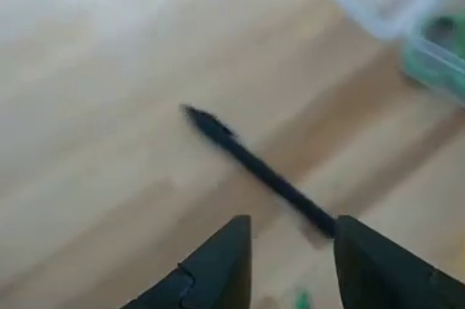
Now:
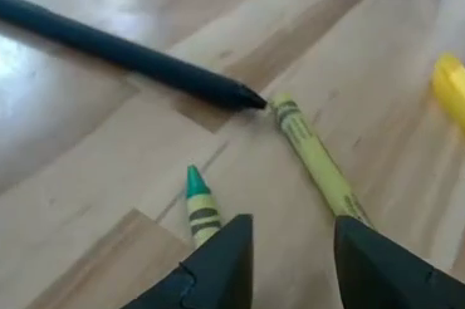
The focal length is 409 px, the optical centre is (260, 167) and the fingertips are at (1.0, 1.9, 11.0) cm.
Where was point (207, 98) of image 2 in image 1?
[318, 223]
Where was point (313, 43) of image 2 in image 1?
[399, 183]
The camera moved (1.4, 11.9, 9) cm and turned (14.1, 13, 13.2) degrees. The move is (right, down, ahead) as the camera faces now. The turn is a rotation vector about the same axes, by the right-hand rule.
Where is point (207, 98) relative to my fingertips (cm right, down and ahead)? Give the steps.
Same point in image 1: (318, 223)
Lens distortion: small
Without the rotation = (318, 223) rotated by (-14.1, -13, -13.2) degrees = (250, 325)
Disparity in y = 325 - 98 = 227 px
Pixels from centre = 325 - 167 = 158 px
Depth = (focal length · move down - pixels from centre · move ahead) / disparity = (409 · 11.9 - 158 · 9) / 227 = (4867.1 - 1422) / 227 = 3445.1 / 227 = 15.2 cm
Right of the camera = (x - centre x) · depth / focal length = (207 - 260) · 15.2 / 409 = -2.0 cm
Down from the camera = (y - centre y) · depth / focal length = (98 - 167) · 15.2 / 409 = -2.6 cm
From the fingertips = (right, down, depth) - fingertips = (-2.0, -2.6, 15.2) - (1.0, 1.9, 11.0) = (-3.0, -4.5, 4.2) cm
Would closing now pinch that exact spot? no
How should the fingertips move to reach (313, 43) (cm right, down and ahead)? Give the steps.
Same point in image 1: (399, 183)
Lens distortion: small
Without the rotation = (399, 183) rotated by (-14.1, -13, -13.2) degrees = (316, 261)
Disparity in y = 261 - 43 = 218 px
Pixels from centre = 261 - 167 = 94 px
Depth = (focal length · move down - pixels from centre · move ahead) / disparity = (409 · 11.9 - 94 · 9) / 218 = (4867.1 - 846) / 218 = 4021.1 / 218 = 18.4 cm
Right of the camera = (x - centre x) · depth / focal length = (313 - 260) · 18.4 / 409 = 2.4 cm
Down from the camera = (y - centre y) · depth / focal length = (43 - 167) · 18.4 / 409 = -5.6 cm
From the fingertips = (right, down, depth) - fingertips = (2.4, -5.6, 18.4) - (1.0, 1.9, 11.0) = (1.4, -7.5, 7.4) cm
Would closing now pinch that exact spot? no
